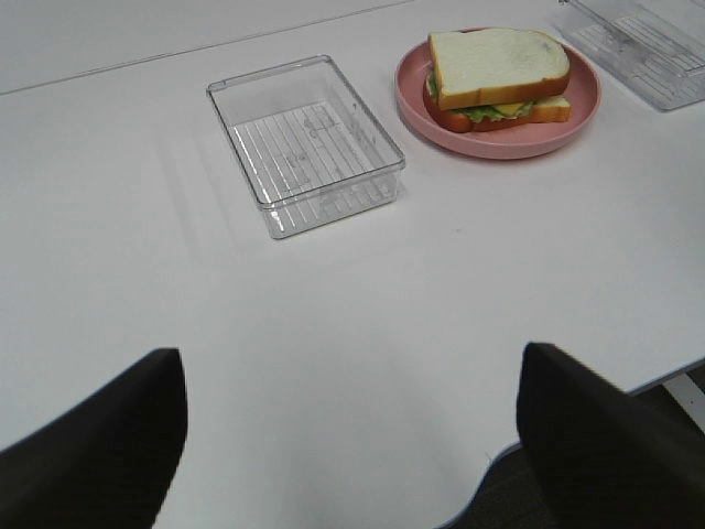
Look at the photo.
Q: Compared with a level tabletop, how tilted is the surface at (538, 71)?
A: 3°.
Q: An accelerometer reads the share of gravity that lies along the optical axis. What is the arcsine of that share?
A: 52°.
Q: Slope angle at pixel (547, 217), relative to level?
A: 0°.
